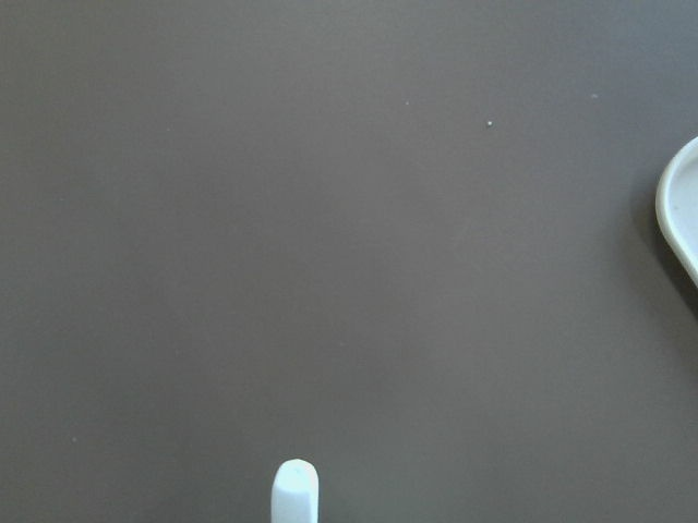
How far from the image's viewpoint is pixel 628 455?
0.234 meters

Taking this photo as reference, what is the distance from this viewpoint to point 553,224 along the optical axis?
0.807ft

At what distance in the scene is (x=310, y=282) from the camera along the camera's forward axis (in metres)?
0.258

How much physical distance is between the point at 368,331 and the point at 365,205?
6.4cm

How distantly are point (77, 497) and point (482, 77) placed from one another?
0.993 ft

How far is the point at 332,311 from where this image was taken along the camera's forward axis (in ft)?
0.839

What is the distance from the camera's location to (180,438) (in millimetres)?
260

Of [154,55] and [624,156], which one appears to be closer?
[624,156]

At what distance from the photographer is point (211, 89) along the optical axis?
0.893 feet

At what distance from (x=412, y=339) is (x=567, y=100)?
141mm

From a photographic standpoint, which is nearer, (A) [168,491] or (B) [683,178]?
(B) [683,178]

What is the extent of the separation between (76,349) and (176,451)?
7.7cm

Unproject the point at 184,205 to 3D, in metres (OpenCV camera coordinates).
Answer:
(-0.088, -0.029, 0.269)

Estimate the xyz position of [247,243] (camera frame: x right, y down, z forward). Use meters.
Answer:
(-0.054, -0.009, 0.264)

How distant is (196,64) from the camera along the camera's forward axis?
0.274 m

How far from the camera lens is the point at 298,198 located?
262mm

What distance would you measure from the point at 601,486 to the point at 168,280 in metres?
0.236

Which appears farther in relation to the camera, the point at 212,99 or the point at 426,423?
the point at 212,99

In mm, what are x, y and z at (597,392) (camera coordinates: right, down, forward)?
(116, 63, 238)

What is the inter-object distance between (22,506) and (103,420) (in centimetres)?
6.5

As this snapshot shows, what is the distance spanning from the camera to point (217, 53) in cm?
27.3
